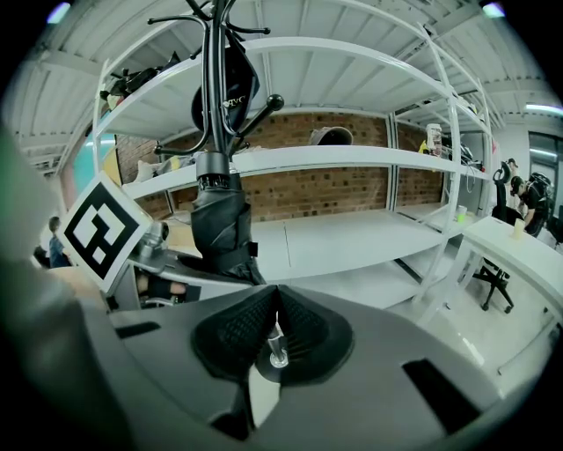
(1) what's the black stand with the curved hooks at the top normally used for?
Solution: Hanging coats, hats and bags
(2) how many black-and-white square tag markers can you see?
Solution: There is one black-and-white square tag marker.
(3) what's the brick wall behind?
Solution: The brick wall is behind the white shelving.
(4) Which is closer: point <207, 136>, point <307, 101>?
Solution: Point <207, 136>
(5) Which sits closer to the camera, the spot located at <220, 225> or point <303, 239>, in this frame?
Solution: The spot located at <220, 225>
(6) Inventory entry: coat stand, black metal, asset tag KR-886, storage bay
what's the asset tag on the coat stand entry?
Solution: The coat stand's asset tag is KR-886.
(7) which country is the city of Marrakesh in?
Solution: Marrakesh is in Morocco.
